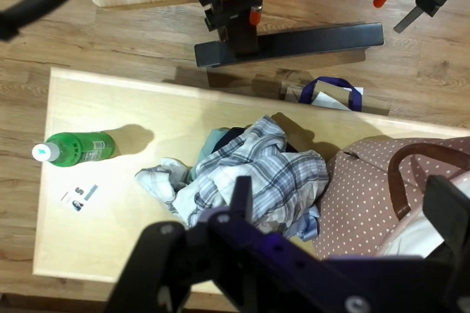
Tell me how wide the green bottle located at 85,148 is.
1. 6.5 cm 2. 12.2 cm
1. 6.5 cm
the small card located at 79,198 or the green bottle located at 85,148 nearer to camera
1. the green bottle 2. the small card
1. the green bottle
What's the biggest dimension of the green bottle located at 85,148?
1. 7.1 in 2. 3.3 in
1. 7.1 in
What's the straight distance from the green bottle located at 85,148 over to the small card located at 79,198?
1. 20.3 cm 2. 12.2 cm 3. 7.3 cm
1. 20.3 cm
